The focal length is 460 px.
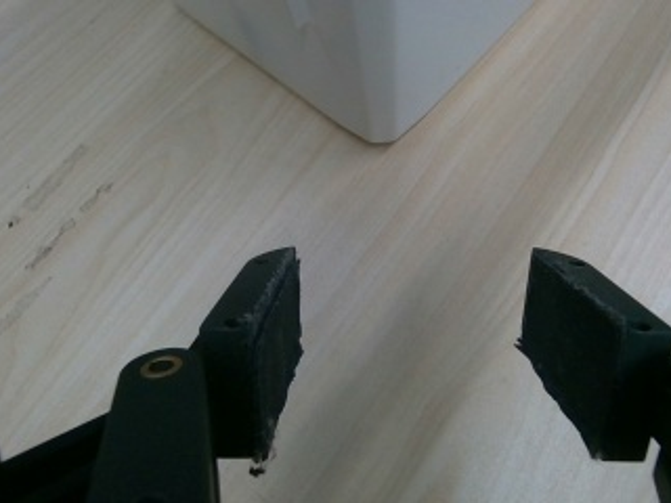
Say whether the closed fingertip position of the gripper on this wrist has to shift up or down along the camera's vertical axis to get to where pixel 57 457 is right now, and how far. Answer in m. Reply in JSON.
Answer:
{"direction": "down", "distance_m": 0.022}

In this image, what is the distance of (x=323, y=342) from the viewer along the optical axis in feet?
0.60

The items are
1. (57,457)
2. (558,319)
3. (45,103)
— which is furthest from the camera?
(45,103)

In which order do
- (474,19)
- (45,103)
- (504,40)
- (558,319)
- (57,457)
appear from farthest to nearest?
1. (45,103)
2. (504,40)
3. (474,19)
4. (558,319)
5. (57,457)

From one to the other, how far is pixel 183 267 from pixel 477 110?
15.0cm

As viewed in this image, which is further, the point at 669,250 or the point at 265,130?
the point at 265,130

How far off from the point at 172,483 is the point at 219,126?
0.642ft

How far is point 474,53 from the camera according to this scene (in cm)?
19.8

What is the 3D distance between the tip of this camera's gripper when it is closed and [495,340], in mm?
82

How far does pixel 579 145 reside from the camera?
194 mm

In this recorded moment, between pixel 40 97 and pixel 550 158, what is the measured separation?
0.25 m

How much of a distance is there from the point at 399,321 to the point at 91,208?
0.494 ft

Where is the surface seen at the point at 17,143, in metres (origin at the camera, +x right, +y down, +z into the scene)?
(-0.156, -0.053, 0.235)

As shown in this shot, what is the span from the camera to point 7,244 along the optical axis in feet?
0.71

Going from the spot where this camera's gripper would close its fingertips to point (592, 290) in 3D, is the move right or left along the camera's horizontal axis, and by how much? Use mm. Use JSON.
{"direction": "right", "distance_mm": 27}

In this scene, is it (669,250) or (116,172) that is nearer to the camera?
(669,250)

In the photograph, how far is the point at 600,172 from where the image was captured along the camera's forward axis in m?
0.19

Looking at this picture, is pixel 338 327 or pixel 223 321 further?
pixel 338 327

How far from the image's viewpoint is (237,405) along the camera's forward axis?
0.07 metres

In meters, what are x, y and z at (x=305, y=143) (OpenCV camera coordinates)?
(-0.014, -0.050, 0.213)

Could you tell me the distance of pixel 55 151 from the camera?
9.08 inches

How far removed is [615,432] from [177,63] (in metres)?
0.24

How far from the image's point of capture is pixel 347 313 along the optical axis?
0.19 metres

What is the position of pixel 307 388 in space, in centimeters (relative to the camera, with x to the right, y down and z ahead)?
(-1.1, 5.4, 17.9)

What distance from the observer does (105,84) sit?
239 mm

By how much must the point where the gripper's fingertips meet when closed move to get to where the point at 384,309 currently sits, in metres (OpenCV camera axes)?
(0.001, 0.017, 0.073)

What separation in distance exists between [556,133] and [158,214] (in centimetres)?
18.4
